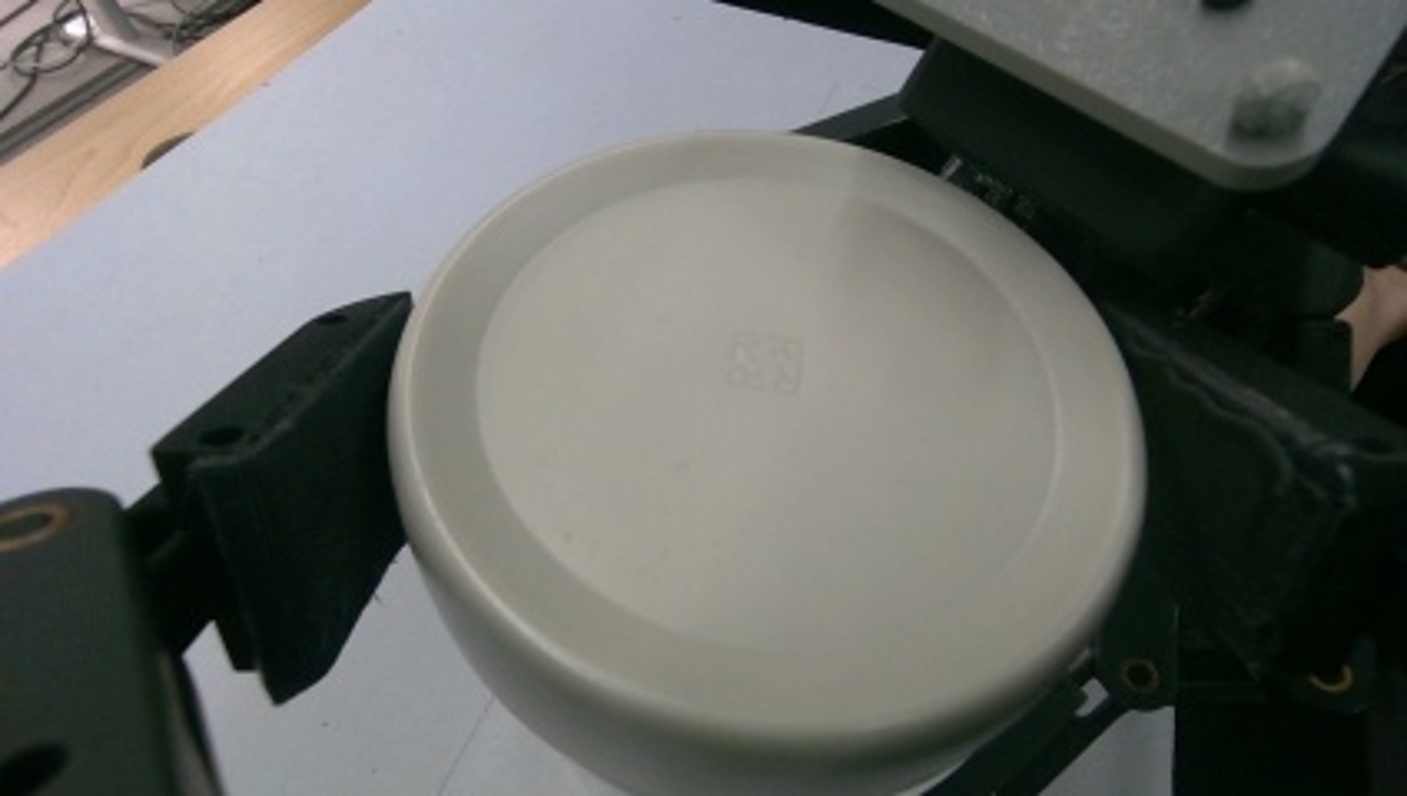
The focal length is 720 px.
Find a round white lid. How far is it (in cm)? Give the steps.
Position in the image: (768, 439)
Opposite edges: (393, 437), (1139, 437)
Apparent span = 1139 - 393 = 746 px
True span ≈ 7.8 cm
Depth = focal length × true span / apparent span = 720 × 7.8 / 746 = 7.5 cm
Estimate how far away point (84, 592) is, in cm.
5.5
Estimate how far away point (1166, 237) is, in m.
0.085
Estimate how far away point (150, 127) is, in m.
0.407
